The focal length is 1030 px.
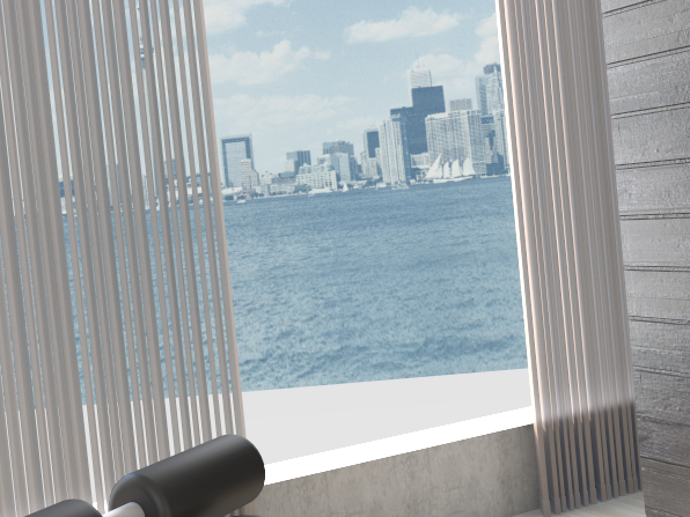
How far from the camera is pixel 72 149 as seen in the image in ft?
7.84

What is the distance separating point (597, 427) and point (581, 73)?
1079 millimetres

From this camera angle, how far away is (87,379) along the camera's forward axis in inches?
95.0

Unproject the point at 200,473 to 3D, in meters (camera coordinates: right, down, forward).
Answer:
(-0.15, 0.23, 1.08)

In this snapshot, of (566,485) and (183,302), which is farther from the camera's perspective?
(566,485)

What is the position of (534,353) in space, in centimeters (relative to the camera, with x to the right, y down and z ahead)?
(55, 28, 306)

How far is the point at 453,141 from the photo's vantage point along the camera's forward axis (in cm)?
3161

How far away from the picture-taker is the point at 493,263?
3183 centimetres

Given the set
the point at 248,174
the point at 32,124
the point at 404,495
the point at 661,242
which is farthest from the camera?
the point at 248,174

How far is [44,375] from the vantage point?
7.76 feet

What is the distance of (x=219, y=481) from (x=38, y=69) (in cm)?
154

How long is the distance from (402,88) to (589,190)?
28.8 m

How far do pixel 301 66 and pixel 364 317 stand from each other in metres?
8.01

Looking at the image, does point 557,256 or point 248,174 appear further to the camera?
point 248,174

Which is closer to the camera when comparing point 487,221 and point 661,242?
point 661,242

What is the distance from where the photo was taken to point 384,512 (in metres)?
2.91

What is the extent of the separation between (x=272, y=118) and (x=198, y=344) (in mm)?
29490

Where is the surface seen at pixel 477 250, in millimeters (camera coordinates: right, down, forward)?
(4053, -256, 31836)

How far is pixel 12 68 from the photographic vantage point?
7.61 ft

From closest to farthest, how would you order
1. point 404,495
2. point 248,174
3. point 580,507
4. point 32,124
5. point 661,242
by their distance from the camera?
1. point 32,124
2. point 661,242
3. point 404,495
4. point 580,507
5. point 248,174

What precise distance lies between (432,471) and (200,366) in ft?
2.70

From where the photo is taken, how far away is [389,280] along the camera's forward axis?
1257 inches

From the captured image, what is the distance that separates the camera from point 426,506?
2.98m
